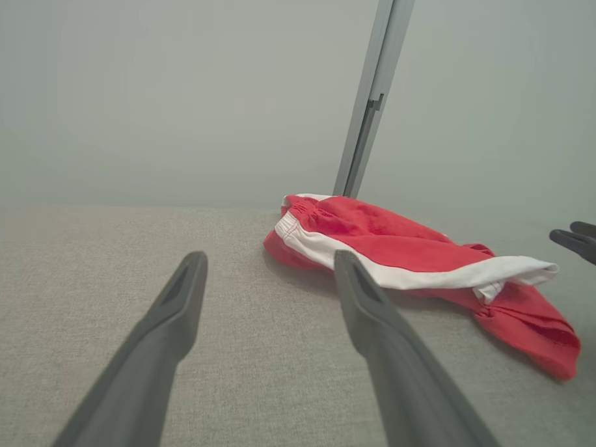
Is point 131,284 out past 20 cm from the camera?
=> Yes
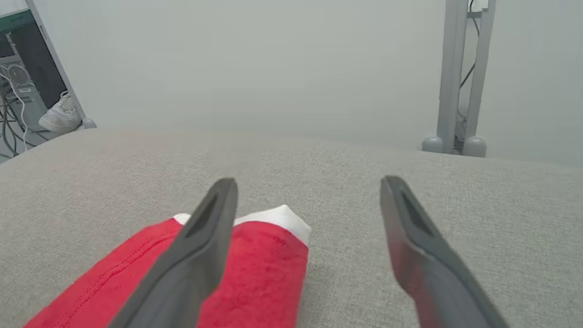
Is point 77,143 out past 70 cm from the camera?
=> No
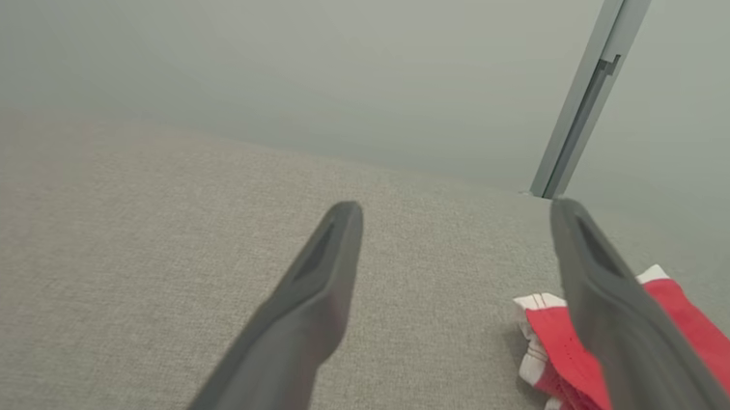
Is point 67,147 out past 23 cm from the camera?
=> Yes
